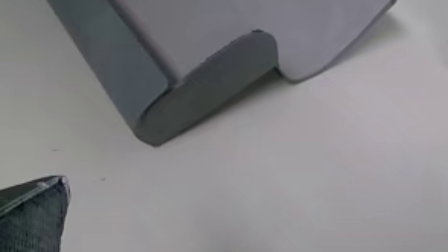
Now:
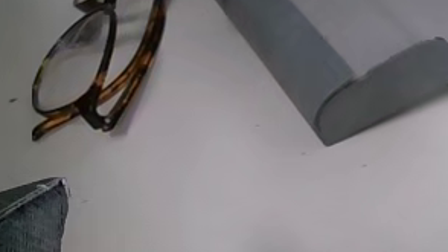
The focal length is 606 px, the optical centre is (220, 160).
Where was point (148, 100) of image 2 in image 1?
out of view
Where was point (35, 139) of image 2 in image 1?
out of view
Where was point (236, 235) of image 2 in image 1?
out of view
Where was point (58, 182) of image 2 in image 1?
on the gripper
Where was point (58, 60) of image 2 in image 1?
out of view
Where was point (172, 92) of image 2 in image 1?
out of view
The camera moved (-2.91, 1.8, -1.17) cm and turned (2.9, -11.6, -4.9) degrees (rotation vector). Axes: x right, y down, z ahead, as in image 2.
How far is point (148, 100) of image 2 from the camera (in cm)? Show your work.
In image 1: out of view, so can't triangulate
Depth by eye ≈ 24.7 cm
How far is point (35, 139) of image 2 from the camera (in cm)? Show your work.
In image 1: out of view, so can't triangulate
Depth by eye ≈ 23.6 cm
